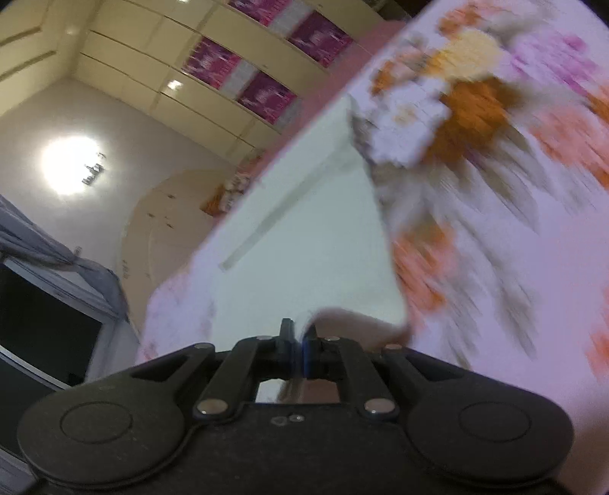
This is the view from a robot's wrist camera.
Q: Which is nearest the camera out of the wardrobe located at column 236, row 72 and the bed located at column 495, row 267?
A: the bed
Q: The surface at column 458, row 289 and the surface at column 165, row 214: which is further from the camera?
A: the surface at column 165, row 214
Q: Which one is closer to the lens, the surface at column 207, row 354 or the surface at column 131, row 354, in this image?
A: the surface at column 207, row 354
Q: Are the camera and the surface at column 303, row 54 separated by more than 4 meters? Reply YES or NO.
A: NO
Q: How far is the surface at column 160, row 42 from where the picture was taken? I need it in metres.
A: 1.71 meters
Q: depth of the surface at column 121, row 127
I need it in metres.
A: 1.94 meters
